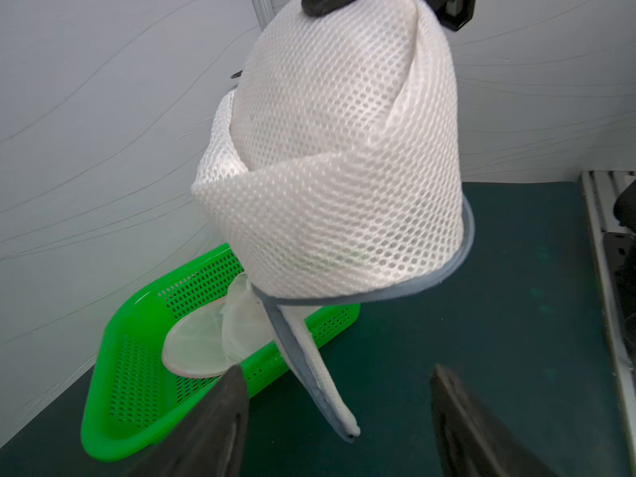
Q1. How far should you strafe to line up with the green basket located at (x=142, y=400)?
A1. Left: 25.9cm

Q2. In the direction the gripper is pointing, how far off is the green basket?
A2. 15.6cm

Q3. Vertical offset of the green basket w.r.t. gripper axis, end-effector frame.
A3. Down: 25.6cm

